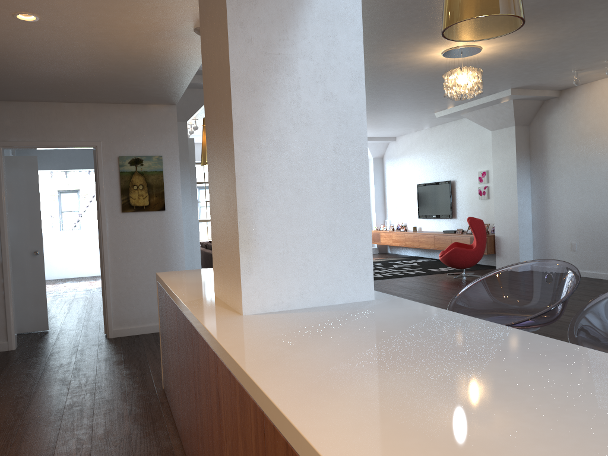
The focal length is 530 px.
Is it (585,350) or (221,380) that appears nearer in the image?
(585,350)

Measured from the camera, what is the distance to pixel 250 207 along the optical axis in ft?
7.01

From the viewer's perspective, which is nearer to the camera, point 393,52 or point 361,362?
point 361,362

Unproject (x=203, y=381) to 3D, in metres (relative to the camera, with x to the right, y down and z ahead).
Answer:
(-0.39, 0.60, 2.06)

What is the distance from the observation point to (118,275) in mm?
5664

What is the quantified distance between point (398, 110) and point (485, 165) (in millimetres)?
2171

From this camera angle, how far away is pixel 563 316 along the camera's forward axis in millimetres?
5642

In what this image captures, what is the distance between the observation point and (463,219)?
1105cm

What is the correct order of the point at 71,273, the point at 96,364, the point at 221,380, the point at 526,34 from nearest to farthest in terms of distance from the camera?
1. the point at 221,380
2. the point at 96,364
3. the point at 526,34
4. the point at 71,273

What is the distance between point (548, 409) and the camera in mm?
1040

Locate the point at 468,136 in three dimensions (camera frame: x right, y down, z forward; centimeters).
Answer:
(335, -187, 1075)

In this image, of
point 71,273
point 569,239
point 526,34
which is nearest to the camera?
point 526,34

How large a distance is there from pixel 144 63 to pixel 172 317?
7.36 ft

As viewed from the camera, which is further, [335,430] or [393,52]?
[393,52]

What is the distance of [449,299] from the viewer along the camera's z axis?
6926mm

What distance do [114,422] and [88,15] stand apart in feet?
8.20

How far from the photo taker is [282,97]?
2.17 m

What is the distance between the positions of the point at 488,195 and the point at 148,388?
8.15 metres

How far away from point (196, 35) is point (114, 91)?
182 centimetres

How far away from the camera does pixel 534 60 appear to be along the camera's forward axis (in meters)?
6.55

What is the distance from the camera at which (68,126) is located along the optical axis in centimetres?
547

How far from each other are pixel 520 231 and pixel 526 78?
112 inches

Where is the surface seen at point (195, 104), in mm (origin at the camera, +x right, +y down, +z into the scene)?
(-1437, -1634, 6985)
